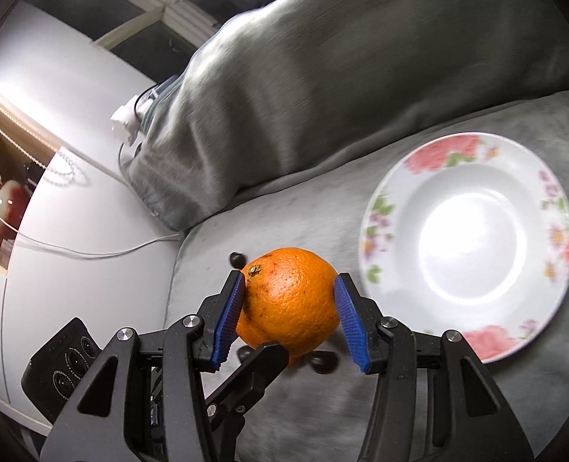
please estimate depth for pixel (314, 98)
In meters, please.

Approximately 0.197 meters.

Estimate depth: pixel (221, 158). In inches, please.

Approximately 11.3 inches.

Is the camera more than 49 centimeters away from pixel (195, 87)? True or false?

False.

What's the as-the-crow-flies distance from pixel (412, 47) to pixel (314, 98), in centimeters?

Approximately 11.2 centimeters.

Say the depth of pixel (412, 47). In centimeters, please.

Approximately 12.8 centimeters.

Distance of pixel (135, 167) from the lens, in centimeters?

Approximately 36.4 centimeters.

